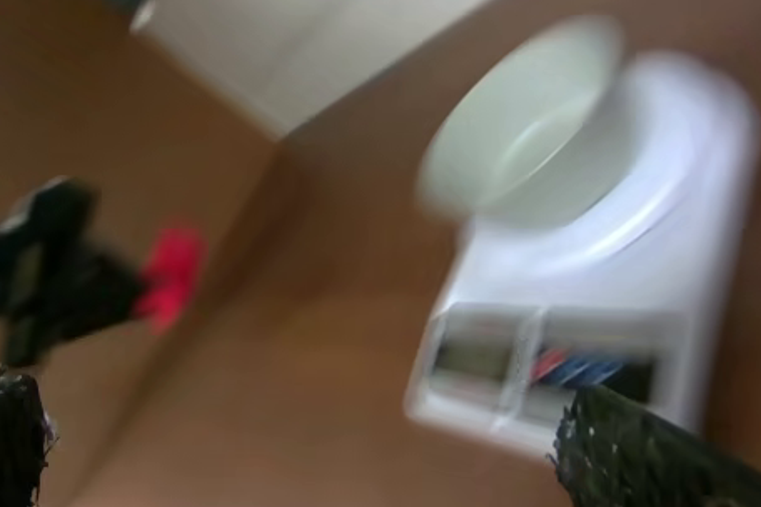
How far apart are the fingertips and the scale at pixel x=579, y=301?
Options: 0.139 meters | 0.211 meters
0.211 meters

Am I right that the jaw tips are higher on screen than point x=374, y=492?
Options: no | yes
yes

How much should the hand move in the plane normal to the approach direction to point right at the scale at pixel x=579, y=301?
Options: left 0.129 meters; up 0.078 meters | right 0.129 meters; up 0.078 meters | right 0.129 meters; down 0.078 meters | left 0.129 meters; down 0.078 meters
right 0.129 meters; down 0.078 meters

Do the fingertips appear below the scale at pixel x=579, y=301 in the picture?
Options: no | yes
yes

